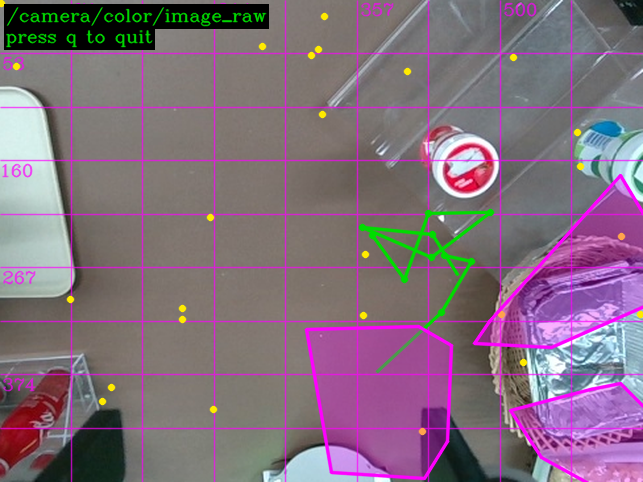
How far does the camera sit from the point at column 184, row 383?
70.8 cm
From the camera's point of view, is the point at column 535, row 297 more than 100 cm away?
no
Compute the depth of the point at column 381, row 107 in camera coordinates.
59.0 cm
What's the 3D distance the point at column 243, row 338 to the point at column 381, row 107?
34.2 cm
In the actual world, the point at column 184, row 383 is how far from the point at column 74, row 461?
62.2 cm
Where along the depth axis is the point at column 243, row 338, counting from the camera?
68.7 cm
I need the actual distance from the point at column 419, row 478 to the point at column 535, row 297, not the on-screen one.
39.0 cm
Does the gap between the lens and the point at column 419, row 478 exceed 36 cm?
yes
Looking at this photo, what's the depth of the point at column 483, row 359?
71.0 cm
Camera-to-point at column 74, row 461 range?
11.7 cm
